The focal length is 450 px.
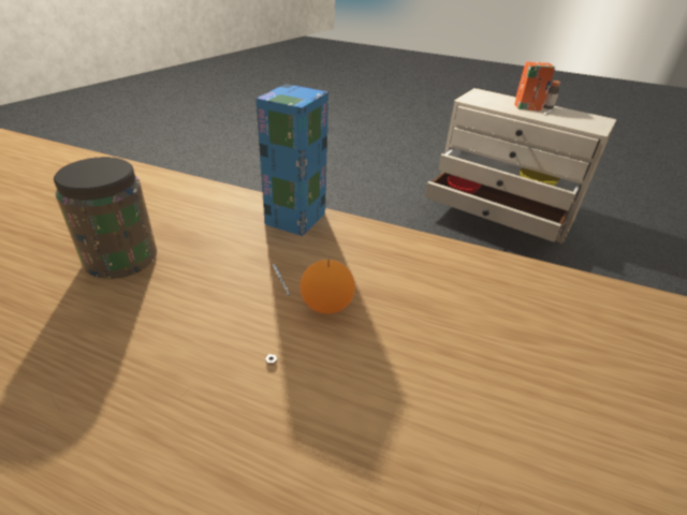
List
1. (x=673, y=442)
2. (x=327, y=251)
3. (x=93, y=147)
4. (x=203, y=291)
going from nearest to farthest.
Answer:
1. (x=673, y=442)
2. (x=203, y=291)
3. (x=327, y=251)
4. (x=93, y=147)

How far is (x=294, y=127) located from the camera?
55.1cm

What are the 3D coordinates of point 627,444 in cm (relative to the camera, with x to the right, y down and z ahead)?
(25.6, 16.9, 40.5)

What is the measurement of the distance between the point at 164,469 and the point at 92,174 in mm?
327

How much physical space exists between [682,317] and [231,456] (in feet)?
1.777

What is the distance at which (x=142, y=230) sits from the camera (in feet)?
1.773

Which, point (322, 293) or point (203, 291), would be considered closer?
point (322, 293)

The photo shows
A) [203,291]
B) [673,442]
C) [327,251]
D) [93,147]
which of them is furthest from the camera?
[93,147]

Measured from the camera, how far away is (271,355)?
0.461m

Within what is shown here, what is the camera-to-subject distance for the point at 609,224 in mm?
2016

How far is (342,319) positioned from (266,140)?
25.2 centimetres

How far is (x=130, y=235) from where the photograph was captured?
527 millimetres

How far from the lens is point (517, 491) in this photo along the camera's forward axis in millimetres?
366

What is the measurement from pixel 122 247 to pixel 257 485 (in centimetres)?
31.9

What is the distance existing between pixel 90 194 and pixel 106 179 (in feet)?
0.080

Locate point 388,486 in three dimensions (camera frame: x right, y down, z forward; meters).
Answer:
(0.036, 0.186, 0.365)

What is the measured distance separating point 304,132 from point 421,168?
191.1cm

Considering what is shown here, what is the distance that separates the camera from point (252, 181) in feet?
7.150

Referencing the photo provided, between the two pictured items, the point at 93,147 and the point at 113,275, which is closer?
the point at 113,275

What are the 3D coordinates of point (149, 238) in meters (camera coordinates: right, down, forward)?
(-0.241, -0.023, 0.560)

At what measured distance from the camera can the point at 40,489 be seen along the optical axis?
35.0 centimetres

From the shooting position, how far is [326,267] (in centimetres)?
49.6
